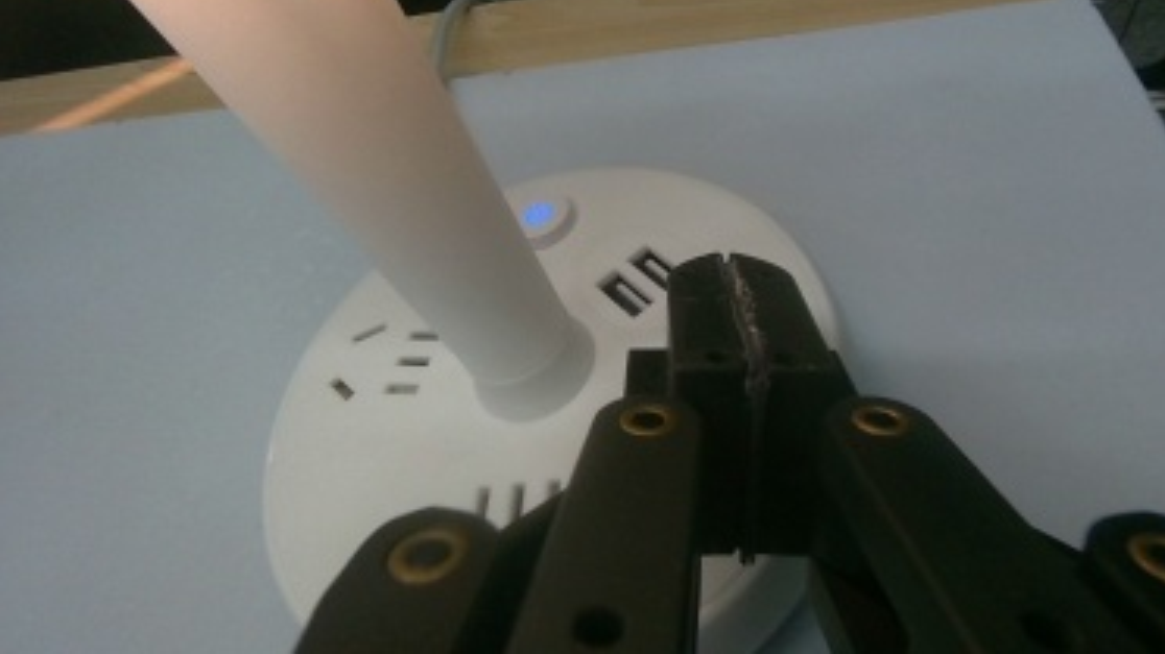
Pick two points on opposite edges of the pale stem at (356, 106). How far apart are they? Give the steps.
Real span: about 2.1 cm
Endpoints: (290, 166), (423, 47)
Apparent span = sqrt((423 - 290)^2 + (166 - 47)^2) = 178 px
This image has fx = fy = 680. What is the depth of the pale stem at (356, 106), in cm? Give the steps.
Depth = focal length * real span / apparent span = 680 * 2.1 / 178 = 8.0 cm
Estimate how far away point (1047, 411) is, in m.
0.135
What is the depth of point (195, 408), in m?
0.188
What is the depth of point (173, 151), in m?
0.286
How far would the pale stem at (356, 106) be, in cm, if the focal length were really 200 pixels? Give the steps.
Depth = focal length * real span / apparent span = 200 * 2.1 / 178 = 2.4 cm
